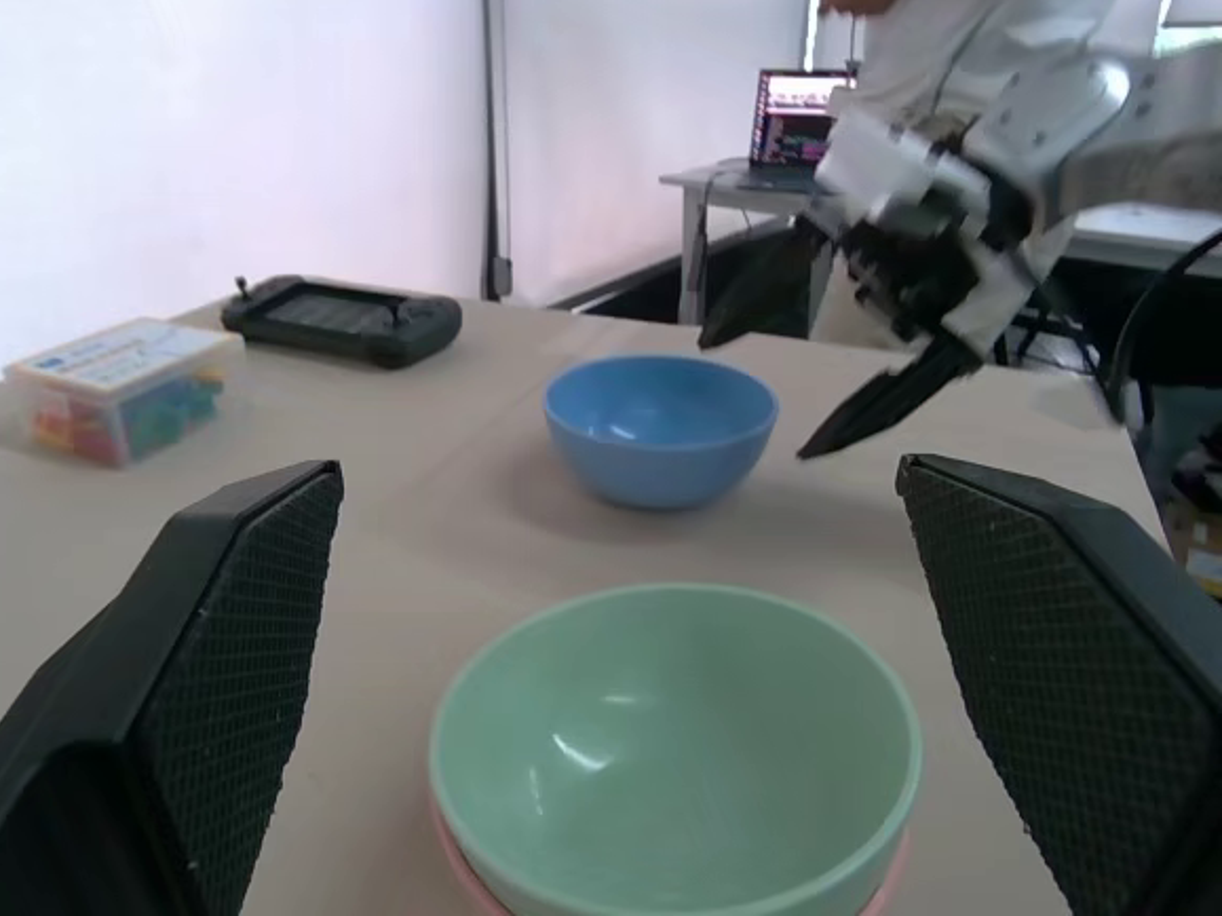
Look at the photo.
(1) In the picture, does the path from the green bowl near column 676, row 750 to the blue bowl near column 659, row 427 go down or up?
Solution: Up.
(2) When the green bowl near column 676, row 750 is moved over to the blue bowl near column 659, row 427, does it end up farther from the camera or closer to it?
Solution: Farther.
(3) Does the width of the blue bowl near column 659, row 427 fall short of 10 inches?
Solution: Yes.
